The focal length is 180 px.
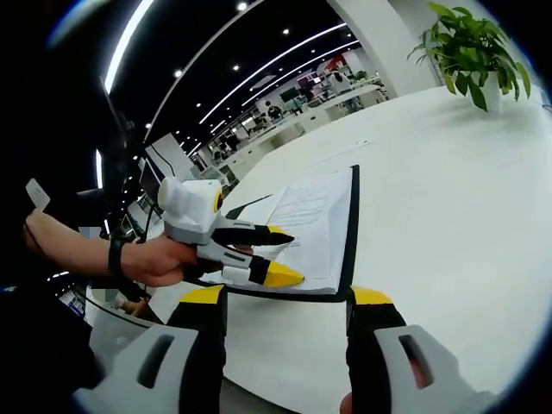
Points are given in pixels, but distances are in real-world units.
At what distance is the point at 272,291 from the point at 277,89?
658.6 centimetres

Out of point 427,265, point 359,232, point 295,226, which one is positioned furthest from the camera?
point 295,226

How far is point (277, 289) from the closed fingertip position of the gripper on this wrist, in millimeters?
120

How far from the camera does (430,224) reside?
17.2cm

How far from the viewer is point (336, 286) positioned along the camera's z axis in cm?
18.9

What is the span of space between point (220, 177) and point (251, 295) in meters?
3.304

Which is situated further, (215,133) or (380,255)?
(215,133)

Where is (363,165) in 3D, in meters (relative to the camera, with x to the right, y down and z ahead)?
(0.186, -0.107, 0.381)

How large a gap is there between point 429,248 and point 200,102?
5.541 metres

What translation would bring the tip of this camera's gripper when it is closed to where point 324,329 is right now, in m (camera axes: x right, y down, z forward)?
(0.040, 0.062, 0.035)

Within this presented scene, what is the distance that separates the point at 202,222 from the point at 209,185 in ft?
0.153

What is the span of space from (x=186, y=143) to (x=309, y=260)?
231.02 inches

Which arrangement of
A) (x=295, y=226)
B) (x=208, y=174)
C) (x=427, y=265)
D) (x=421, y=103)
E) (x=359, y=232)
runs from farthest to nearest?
(x=208, y=174)
(x=421, y=103)
(x=295, y=226)
(x=359, y=232)
(x=427, y=265)

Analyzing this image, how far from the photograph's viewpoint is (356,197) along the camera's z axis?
30.4 cm

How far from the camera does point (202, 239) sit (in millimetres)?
193

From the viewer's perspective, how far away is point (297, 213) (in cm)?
36.3

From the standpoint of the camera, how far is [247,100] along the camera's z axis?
16.821 feet

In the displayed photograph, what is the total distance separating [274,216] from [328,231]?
16.7 cm

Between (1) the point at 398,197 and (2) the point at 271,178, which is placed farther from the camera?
(2) the point at 271,178

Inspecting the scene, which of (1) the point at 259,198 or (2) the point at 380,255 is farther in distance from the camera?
(1) the point at 259,198

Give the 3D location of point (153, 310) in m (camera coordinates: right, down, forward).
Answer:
(-0.401, 0.310, 0.401)

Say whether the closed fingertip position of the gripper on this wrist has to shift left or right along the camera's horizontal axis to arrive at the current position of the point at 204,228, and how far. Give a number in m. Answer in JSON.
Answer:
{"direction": "left", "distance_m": 0.091}

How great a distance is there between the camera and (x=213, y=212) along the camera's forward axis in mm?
202

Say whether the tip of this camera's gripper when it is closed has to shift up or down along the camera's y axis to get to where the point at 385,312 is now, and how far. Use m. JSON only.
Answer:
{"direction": "up", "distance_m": 0.018}

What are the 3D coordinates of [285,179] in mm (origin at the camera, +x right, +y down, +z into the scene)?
(8, -105, 599)

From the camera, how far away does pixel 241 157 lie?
2.909m

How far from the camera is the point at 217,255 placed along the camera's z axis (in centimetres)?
19.9
